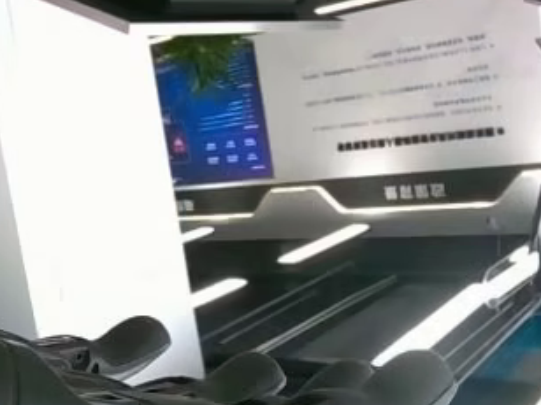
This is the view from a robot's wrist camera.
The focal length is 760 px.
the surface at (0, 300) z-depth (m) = 3.28
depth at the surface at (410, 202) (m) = 7.54
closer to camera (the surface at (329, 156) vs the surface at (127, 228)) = surface at (127, 228)
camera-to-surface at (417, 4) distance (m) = 7.25
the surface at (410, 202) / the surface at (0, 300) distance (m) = 4.99
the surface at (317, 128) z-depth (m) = 8.04
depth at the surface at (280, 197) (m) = 8.01
